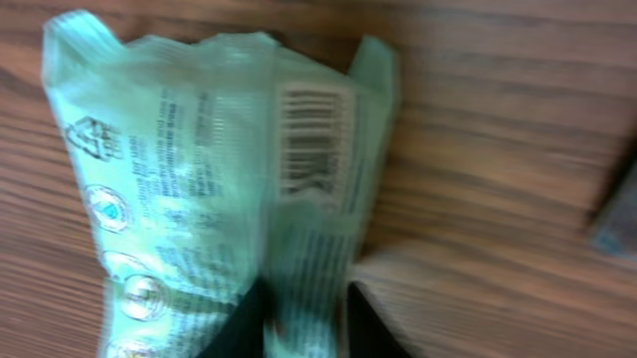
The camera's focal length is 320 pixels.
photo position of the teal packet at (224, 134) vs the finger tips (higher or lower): higher
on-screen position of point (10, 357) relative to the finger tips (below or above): below
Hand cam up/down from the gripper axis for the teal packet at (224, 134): up
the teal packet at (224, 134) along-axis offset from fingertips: 12 mm
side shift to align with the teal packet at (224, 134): 24 mm to the left
